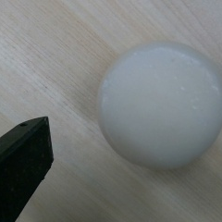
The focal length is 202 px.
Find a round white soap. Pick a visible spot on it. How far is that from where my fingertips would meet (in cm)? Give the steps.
Where the fingertips would meet: at (146, 122), depth ≈ 11.2 cm
Round white soap: at (162, 104), depth ≈ 9.4 cm
Forward = object depth - fingertip depth = 9.4 - 11.2 = -1.8 cm
Right of the fingertips ≈ 0.6 cm
Down from the fingertips ≈ -0.9 cm
Straight-line distance = √(forward² + right² + down²) = √((-1.8)² + 0.6² + (-0.9)²) = 2.1 cm
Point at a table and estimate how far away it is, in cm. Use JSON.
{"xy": [5, 56], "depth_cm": 12.8}
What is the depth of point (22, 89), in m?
0.13
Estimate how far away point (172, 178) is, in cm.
14.3
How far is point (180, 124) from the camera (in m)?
0.10
